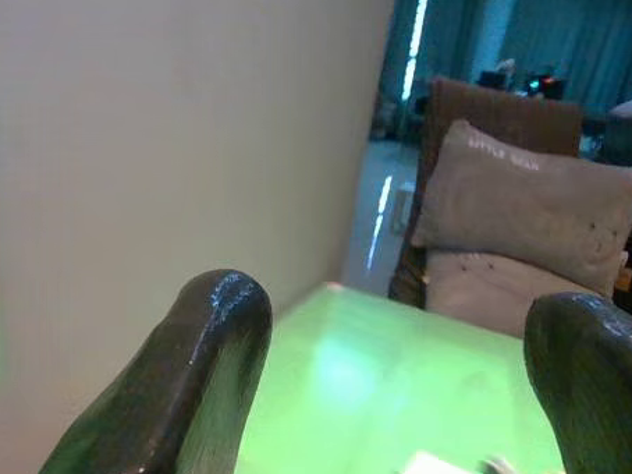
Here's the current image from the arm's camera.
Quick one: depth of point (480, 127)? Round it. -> 106 cm from the camera.
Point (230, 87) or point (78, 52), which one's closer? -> Point (78, 52) is in front.
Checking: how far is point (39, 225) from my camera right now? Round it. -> The depth is 31 cm.
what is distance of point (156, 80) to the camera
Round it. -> Maybe 37 cm.
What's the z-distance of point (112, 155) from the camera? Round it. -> Point (112, 155) sits about 35 cm away.
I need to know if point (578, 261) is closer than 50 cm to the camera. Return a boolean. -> False
